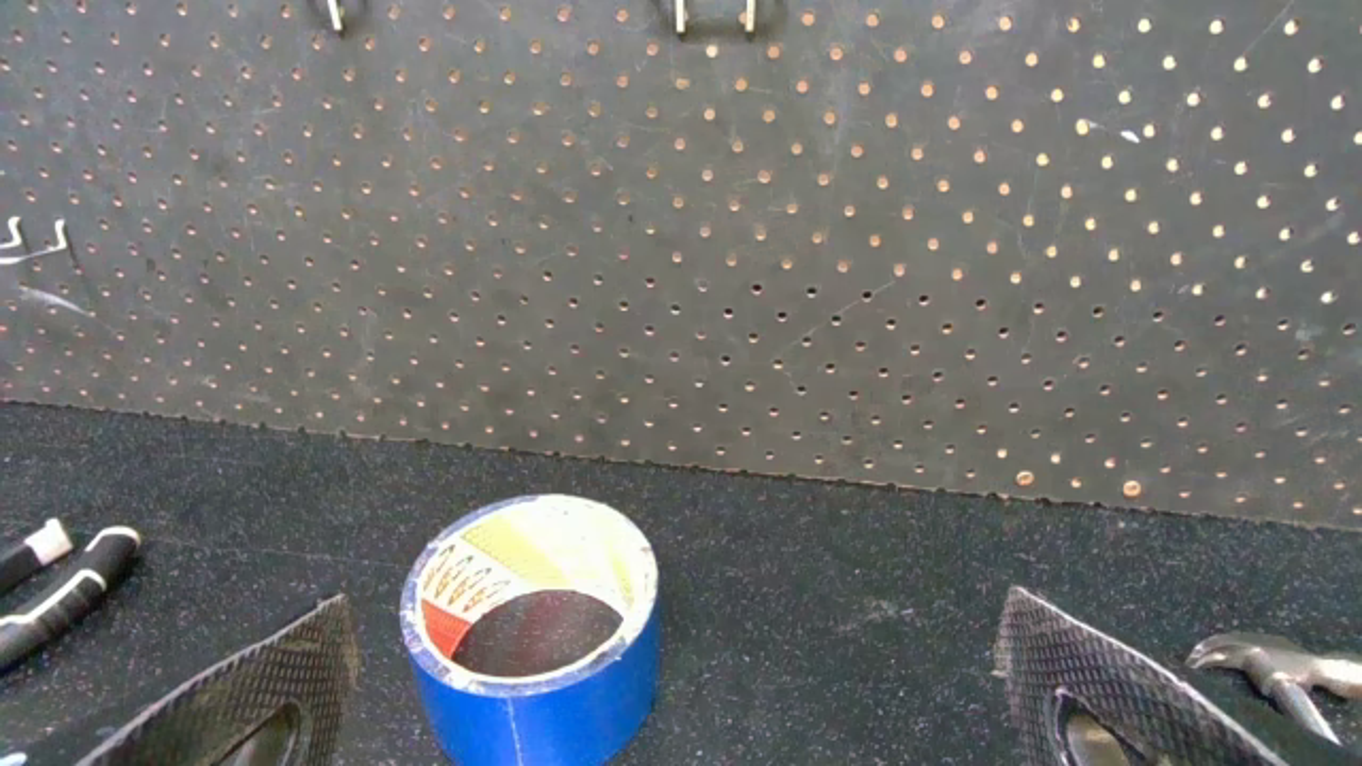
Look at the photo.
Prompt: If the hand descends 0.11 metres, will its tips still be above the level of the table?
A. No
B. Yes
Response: B

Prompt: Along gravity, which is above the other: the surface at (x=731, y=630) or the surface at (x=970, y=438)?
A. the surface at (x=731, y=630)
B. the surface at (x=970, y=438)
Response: B

